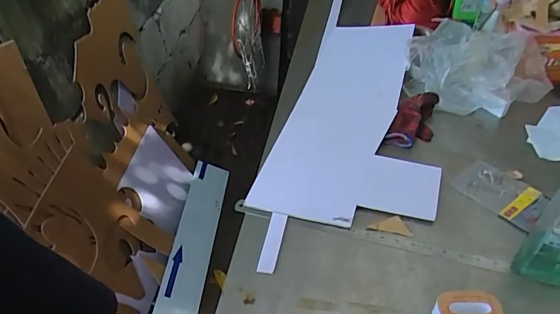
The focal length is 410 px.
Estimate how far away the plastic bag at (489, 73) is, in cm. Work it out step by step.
Edges: (408, 60), (553, 85)
Actual size ≈ 32.5 cm
Apparent size = sqrt((553 - 408)^2 + (85 - 60)^2) = 147 px
Distance from the camera = focal length * actual size / apparent size = 410 * 32.5 / 147 = 90.6 cm
